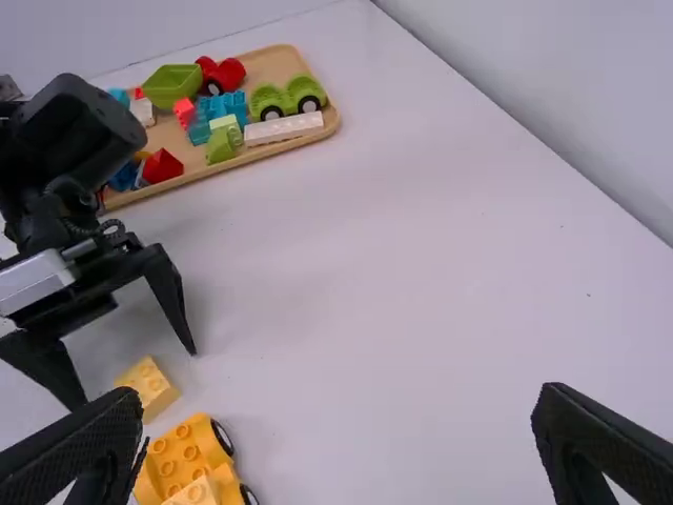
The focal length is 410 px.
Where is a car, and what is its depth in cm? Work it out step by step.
Position in the image: (302, 95)
Endpoints: (249, 103), (323, 89)
Apparent size = √((323 − 249)² + (103 − 89)²) = 75 px
Real size ≈ 9.5 cm
Distance from the camera = focal length × real size ÷ apparent size = 410 × 9.5 ÷ 75 = 51.9 cm
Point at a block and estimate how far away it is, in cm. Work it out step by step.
Position in the image: (158, 394)
Endpoints: (130, 368), (163, 409)
Apparent size = √((163 − 130)² + (409 − 368)²) = 53 px
Real size ≈ 4.0 cm
Distance from the camera = focal length × real size ÷ apparent size = 410 × 4.0 ÷ 53 = 30.9 cm
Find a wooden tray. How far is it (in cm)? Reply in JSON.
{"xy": [274, 63], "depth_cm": 62.4}
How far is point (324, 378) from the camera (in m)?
0.305
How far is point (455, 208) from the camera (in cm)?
39.3
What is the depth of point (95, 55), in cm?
68.3
